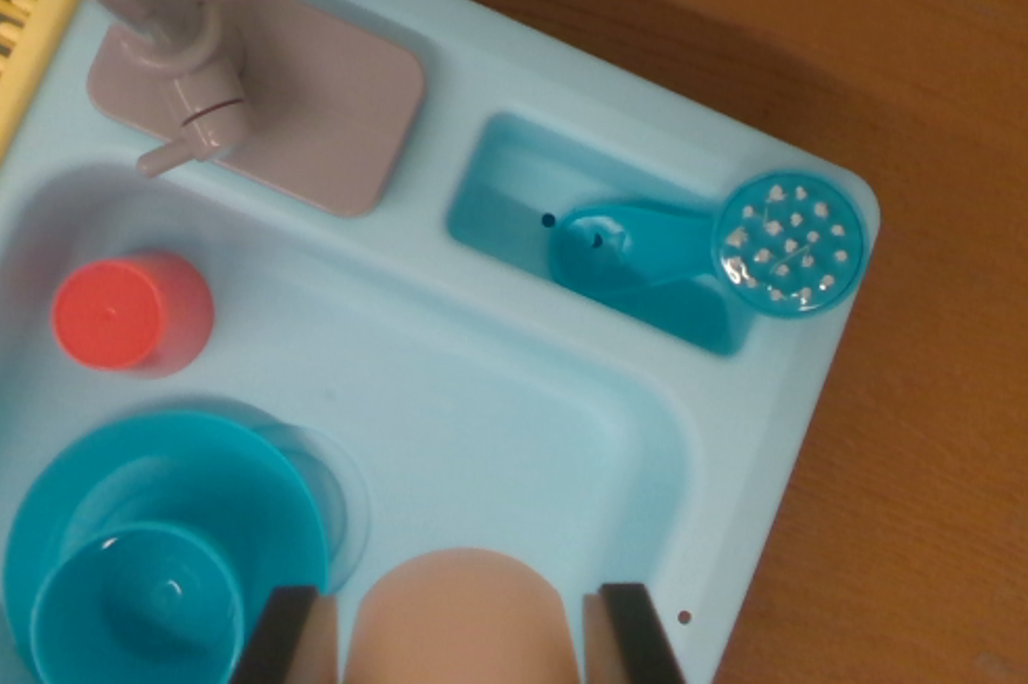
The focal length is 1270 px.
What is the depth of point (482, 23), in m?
0.364
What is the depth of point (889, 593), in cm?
45.6
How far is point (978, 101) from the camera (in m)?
0.471
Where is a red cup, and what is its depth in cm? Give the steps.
Location: (130, 313)
Edges: (133, 255), (133, 370)
Span in the image = 370 - 255 = 115 px
Actual span ≈ 3.2 cm
Distance from the camera = focal length × actual span / span in the image = 1270 × 3.2 / 115 = 35.3 cm
